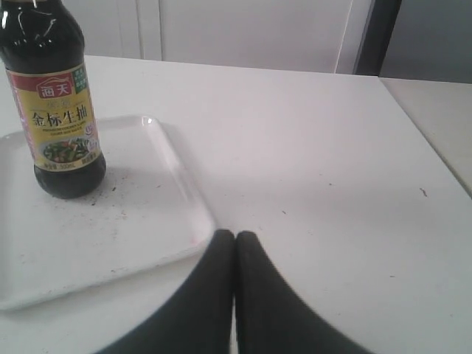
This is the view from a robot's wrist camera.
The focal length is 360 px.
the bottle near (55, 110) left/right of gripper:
left
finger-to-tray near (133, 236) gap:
24.1 centimetres
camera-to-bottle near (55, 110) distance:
31.9 centimetres
